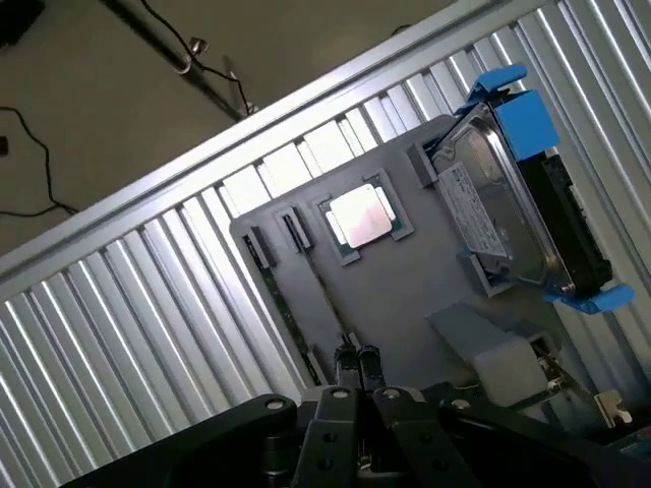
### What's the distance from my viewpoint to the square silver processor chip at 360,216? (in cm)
roughly 31.3 centimeters

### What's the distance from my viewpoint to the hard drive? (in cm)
roughly 18.7 centimeters

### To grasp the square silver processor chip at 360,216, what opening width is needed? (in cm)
roughly 4.8 centimeters

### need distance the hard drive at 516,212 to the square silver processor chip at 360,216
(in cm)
roughly 14.1 centimeters

